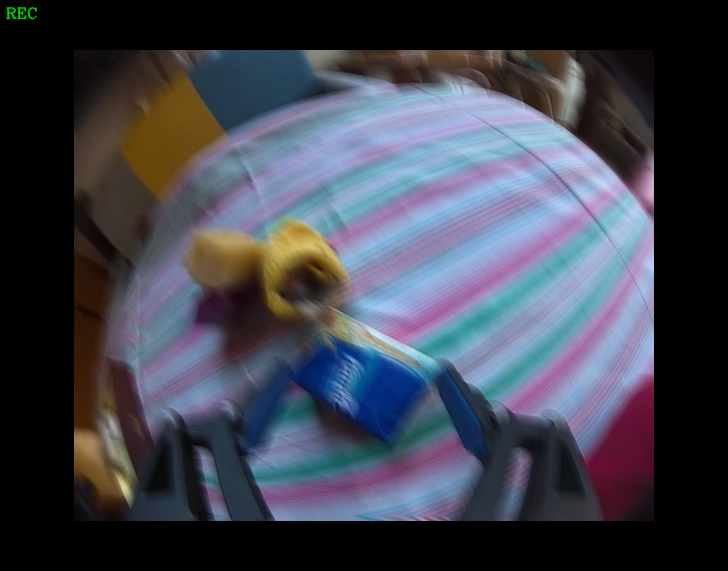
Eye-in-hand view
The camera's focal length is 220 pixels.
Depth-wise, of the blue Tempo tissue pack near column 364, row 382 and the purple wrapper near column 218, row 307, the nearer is the blue Tempo tissue pack.
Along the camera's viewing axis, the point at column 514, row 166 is 16.8 cm out.
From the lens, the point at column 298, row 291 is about 13.1 cm away.
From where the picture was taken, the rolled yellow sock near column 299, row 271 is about 12.6 cm away.
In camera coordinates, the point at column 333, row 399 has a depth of 11.4 cm.
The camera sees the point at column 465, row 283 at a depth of 14.5 cm.
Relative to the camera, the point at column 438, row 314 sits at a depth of 14.3 cm.
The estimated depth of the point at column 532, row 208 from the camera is 14.9 cm.
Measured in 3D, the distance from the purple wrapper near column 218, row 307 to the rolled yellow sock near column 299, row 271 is 8.1 cm.
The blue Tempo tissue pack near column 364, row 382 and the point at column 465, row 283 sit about 9.7 cm from each other.
